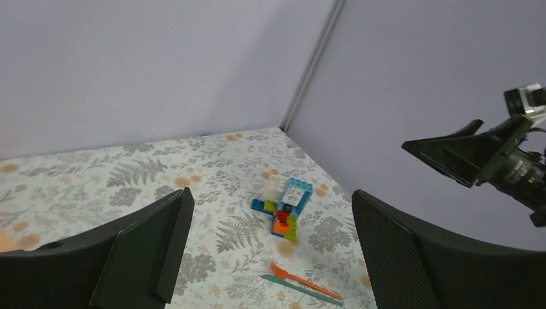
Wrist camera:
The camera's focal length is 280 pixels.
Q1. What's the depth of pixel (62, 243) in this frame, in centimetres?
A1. 7.7

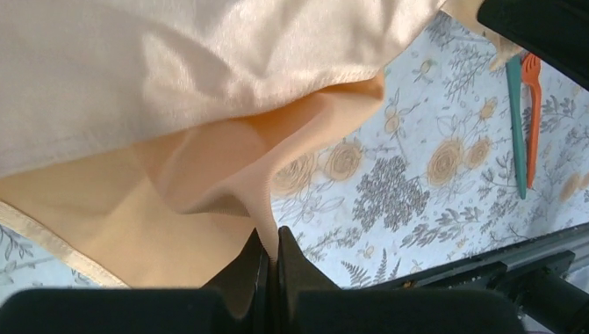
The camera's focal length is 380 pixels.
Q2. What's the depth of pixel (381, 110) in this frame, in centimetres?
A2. 24.4

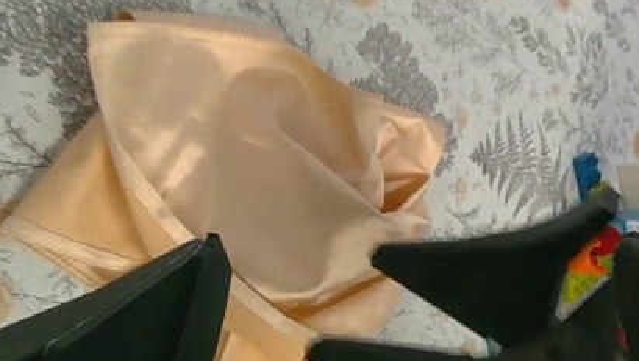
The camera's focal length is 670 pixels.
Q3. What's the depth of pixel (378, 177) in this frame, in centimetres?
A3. 42.7

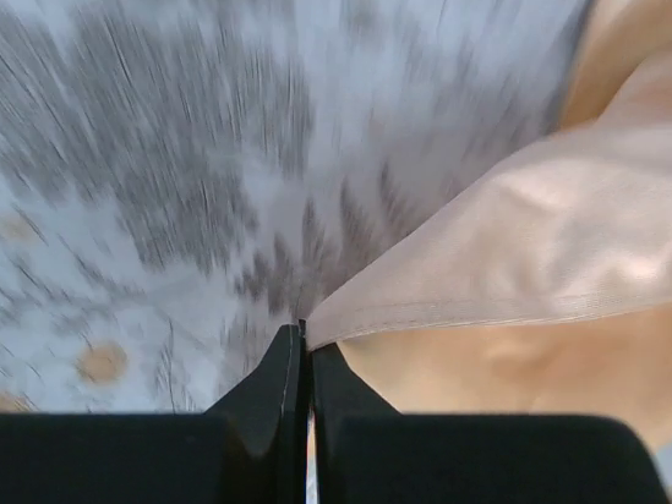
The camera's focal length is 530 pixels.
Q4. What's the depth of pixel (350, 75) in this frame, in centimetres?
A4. 23.3

